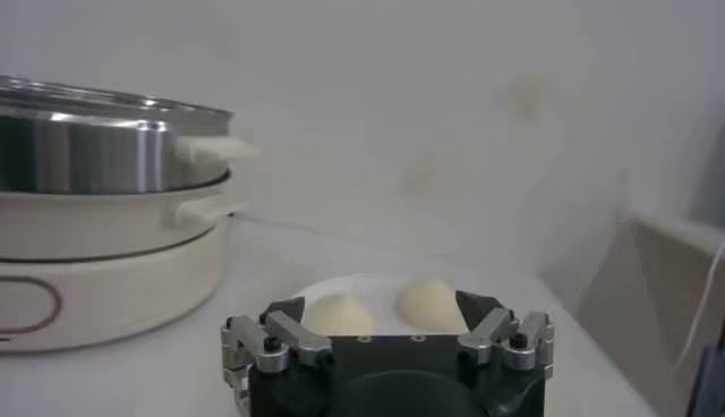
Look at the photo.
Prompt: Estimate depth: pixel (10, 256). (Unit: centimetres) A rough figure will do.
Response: About 29 cm.

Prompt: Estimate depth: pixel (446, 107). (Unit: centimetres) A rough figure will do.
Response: About 68 cm.

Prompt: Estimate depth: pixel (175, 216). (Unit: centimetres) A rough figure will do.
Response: About 36 cm.

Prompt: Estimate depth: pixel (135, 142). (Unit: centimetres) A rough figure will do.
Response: About 31 cm.

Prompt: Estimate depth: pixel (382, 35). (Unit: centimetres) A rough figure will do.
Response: About 66 cm.

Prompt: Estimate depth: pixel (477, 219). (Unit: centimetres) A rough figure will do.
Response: About 71 cm.

